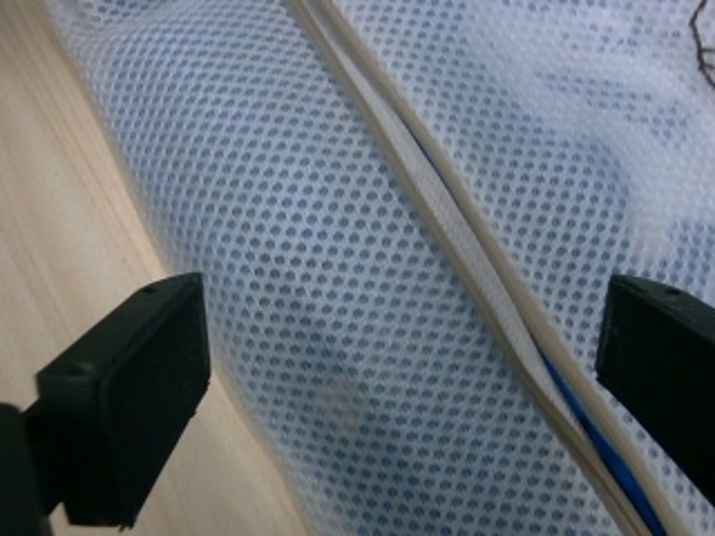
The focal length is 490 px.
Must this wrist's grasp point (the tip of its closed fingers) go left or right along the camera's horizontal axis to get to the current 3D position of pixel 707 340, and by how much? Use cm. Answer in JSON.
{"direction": "right", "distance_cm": 4.3}

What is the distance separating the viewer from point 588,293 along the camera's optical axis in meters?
0.147

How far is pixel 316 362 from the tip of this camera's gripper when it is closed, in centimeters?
4.2

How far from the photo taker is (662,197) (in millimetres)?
151

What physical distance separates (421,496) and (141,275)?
11.0 cm

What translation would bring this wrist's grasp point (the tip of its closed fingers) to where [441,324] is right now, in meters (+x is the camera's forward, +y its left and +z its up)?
(0.031, -0.015, -0.010)

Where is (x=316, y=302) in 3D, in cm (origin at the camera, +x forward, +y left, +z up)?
(14.2, 1.2, -1.0)

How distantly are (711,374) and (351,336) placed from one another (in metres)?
0.089

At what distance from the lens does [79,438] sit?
6.3cm

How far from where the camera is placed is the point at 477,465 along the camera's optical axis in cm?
13.7

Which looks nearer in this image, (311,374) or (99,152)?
(311,374)

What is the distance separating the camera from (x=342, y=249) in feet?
0.477

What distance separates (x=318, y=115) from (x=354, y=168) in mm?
22

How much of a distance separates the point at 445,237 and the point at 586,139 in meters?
0.058

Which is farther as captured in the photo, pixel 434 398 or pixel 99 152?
pixel 99 152

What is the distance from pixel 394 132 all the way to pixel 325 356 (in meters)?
0.073

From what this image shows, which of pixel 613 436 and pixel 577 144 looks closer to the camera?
pixel 613 436

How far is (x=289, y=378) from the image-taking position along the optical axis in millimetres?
142

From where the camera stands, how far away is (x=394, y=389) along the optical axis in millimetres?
140

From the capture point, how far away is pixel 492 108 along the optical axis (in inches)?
6.21

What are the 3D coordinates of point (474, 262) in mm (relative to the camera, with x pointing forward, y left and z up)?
(146, -35, 2)

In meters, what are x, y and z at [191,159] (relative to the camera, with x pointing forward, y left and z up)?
(0.152, 0.052, 0.034)

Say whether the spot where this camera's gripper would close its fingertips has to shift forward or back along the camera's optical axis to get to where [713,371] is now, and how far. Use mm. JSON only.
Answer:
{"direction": "back", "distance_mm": 42}

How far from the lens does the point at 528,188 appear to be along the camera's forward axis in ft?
0.499

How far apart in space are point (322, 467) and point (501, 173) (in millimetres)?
105
